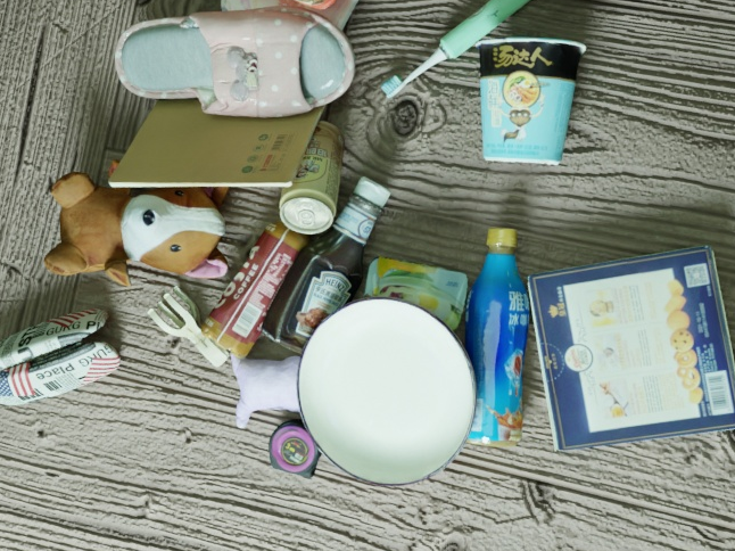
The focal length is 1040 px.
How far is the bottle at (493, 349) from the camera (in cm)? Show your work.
Opposite edges: (504, 227), (489, 444)
Actual span ≈ 22.2 cm
Span in pixels = √((504 − 489)² + (444 − 227)²) = 218 px
Depth = focal length × actual span / span in pixels = 1040 × 22.2 / 218 = 105.9 cm
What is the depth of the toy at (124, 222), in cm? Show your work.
Opposite edges: (46, 254), (224, 273)
Actual span ≈ 19.4 cm
Span in pixels = √((224 − 46)² + (273 − 254)²) = 179 px
Depth = focal length × actual span / span in pixels = 1040 × 19.4 / 179 = 112.7 cm
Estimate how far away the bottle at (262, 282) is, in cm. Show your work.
Opposite edges: (289, 229), (220, 348)
Actual span ≈ 14.6 cm
Span in pixels = √((289 − 220)² + (348 − 229)²) = 138 px
Depth = focal length × actual span / span in pixels = 1040 × 14.6 / 138 = 110.0 cm
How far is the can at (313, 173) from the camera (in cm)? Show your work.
Opposite edges: (337, 127), (298, 233)
Actual span ≈ 11.7 cm
Span in pixels = √((337 − 298)² + (233 − 127)²) = 113 px
Depth = focal length × actual span / span in pixels = 1040 × 11.7 / 113 = 107.7 cm
